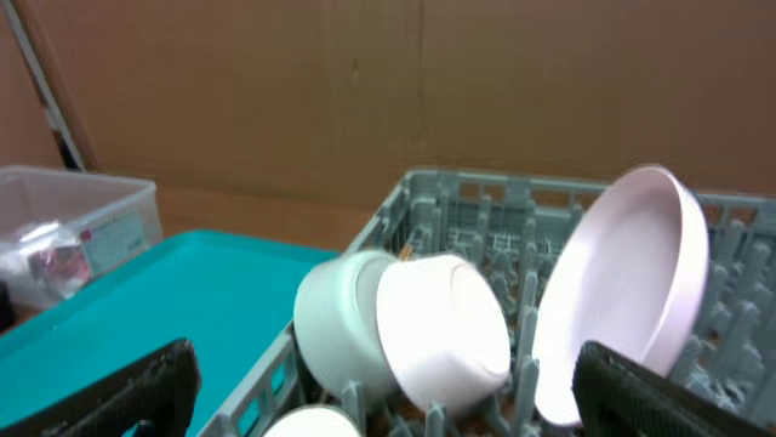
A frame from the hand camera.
Query: Should the hand be moved left or right to match up with the plate at (618, 291)?
Result: right
Query: How far apart are the fingertips and the teal tray at (159, 317) in cm? Number only.
Result: 43.1
Query: Estimate the camera's range to the bowl at (334, 322). Use cm. Number only.
Result: 26.1
Query: How far to the left or right of where the gripper is pointing is the bowl at (334, 322) in cm?
Result: left 3.4
